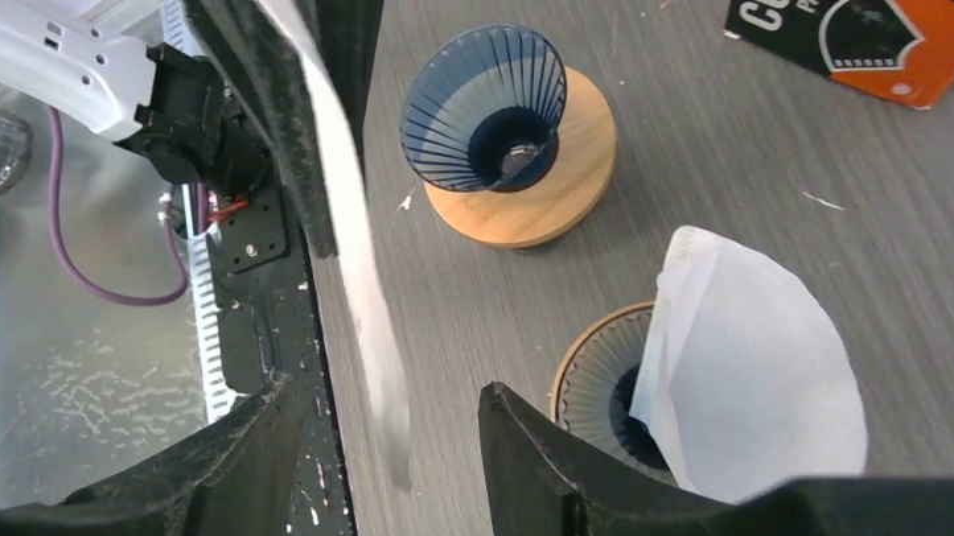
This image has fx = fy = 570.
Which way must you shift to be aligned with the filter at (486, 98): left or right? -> right
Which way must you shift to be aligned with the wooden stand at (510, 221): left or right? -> right
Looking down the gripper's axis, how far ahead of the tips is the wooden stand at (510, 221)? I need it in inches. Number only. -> 7.4
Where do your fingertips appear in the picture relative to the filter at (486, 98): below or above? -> below
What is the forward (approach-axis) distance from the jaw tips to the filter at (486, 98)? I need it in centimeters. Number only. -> 24.8
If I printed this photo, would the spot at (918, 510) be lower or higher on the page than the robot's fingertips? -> lower
